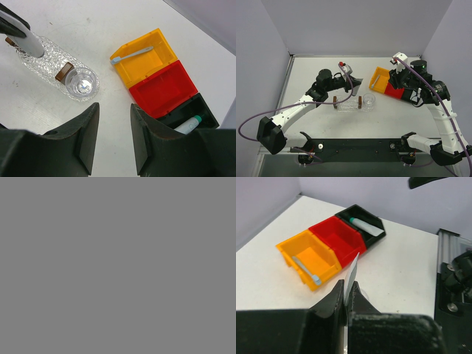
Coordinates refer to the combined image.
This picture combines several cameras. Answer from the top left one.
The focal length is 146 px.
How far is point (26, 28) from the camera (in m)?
0.19
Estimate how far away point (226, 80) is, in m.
0.56
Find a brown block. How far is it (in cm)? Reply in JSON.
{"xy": [65, 70], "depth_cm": 40.2}
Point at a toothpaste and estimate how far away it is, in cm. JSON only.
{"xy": [31, 42], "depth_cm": 22.8}
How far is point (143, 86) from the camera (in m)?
0.50
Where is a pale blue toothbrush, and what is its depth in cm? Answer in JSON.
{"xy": [131, 55], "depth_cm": 48.2}
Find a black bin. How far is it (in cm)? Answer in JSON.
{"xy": [202, 110], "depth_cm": 46.8}
